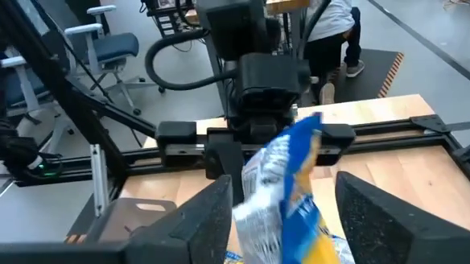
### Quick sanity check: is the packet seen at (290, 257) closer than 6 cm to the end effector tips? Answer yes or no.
yes

